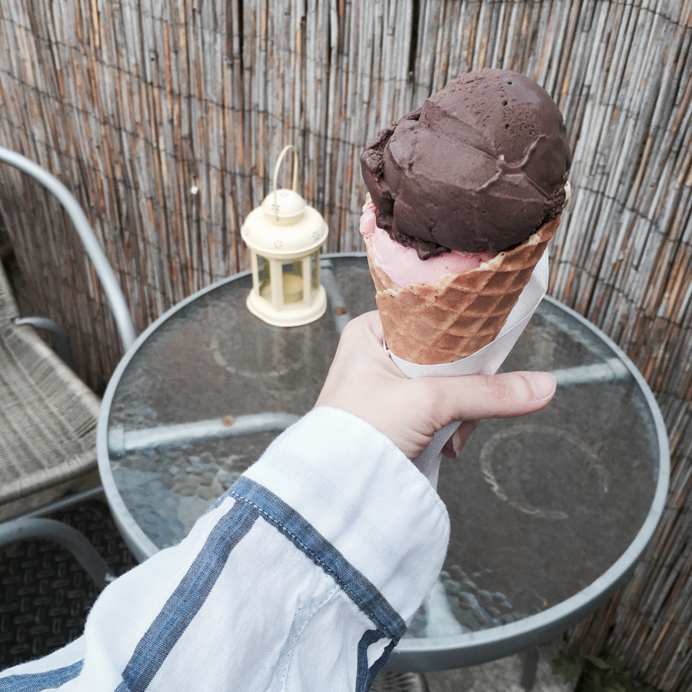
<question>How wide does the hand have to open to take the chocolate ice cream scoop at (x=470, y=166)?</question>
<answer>0.075 m</answer>
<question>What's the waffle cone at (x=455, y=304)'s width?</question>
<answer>0.080 m</answer>
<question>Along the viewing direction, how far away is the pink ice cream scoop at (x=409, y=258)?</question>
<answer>0.379 m</answer>
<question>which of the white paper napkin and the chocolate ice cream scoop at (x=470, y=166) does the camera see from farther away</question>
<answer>The white paper napkin</answer>
